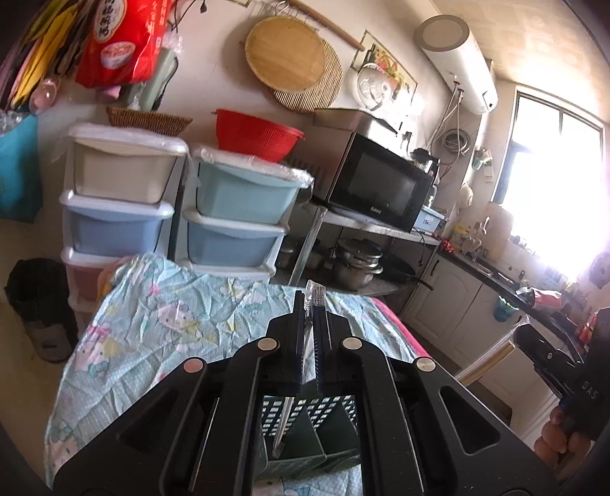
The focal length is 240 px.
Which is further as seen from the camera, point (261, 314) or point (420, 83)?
point (420, 83)

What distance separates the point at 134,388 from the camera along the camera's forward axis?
21.6 cm

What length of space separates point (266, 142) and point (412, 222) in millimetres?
623

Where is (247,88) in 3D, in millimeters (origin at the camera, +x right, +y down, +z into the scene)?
(-216, -589, 739)

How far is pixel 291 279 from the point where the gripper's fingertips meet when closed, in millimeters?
666

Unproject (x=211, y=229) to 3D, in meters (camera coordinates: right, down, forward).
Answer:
(-0.245, -0.036, 0.587)

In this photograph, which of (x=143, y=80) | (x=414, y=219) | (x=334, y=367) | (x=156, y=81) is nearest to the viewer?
(x=334, y=367)

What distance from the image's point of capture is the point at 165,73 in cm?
52.9

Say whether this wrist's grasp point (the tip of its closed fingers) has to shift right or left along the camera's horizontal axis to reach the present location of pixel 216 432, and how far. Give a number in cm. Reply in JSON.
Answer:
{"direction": "left", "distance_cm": 2.0}

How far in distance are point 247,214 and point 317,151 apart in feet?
1.255

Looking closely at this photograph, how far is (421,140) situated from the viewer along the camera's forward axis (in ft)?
4.814

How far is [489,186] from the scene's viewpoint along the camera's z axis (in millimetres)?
1556

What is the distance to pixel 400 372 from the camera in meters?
0.066

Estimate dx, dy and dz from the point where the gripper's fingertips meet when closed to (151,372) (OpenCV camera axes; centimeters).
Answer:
(-22.7, 15.7, 12.7)

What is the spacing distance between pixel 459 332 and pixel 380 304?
104.8 centimetres

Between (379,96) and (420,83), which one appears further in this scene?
(420,83)

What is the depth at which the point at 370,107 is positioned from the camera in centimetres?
102.6

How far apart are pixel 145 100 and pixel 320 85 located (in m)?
0.715

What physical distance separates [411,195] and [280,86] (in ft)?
2.169

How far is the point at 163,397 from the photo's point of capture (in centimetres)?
4.8

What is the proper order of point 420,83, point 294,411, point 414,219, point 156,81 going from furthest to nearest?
point 420,83 > point 414,219 > point 156,81 > point 294,411

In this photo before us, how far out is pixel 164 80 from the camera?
547 mm

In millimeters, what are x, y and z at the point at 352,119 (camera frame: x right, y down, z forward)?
(165, -426, 723)

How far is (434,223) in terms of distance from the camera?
4.562ft

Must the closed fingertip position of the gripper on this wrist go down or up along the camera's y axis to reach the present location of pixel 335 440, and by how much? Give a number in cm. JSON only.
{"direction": "down", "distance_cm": 20.2}

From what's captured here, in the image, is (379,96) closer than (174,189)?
No

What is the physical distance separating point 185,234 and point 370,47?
126.9 cm
